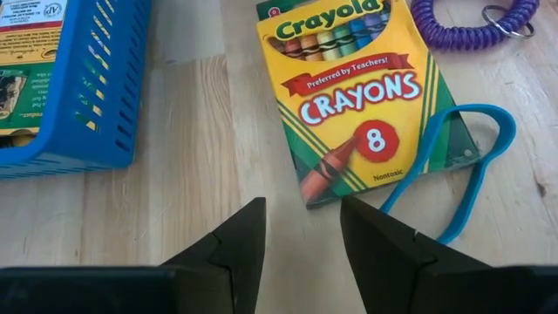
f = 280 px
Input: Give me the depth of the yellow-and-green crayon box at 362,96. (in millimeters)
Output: 121 mm
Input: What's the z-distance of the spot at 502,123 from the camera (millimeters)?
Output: 118 mm
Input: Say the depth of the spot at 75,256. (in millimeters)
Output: 129 mm
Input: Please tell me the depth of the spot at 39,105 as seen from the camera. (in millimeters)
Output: 126 mm
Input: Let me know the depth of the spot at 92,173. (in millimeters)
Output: 142 mm
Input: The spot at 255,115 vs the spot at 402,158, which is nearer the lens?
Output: the spot at 402,158
